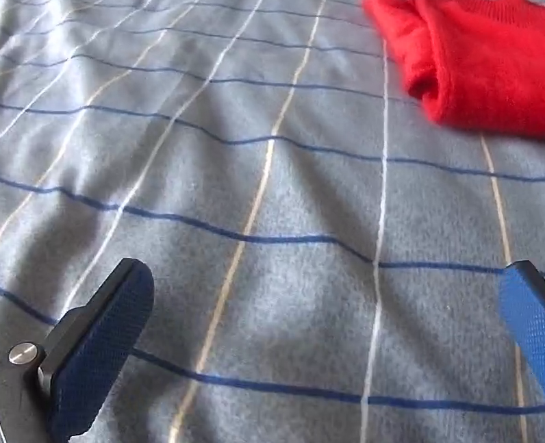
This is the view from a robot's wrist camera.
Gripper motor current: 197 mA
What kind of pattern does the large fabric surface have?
Blue, white and tan crossing lines on grey

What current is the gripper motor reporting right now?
The gripper motor is reporting 197 mA.

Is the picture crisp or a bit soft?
A bit soft

How far off is pixel [504, 248] from whoever took this picture? Reply in plain English.
From the lens, pixel [504, 248] is about 0.138 meters away.

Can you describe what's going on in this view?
A gripper with blue-padded fingers is held over a grey cloth crossed by blue, white and tan lines. A folded piece of bright red fabric lies on the cloth toward the upper right. Nothing is being held between the fingers.

Does the camera see pixel [187, 331] at a greater distance than the bed @ [193, 113]? Reply YES or NO.
NO.

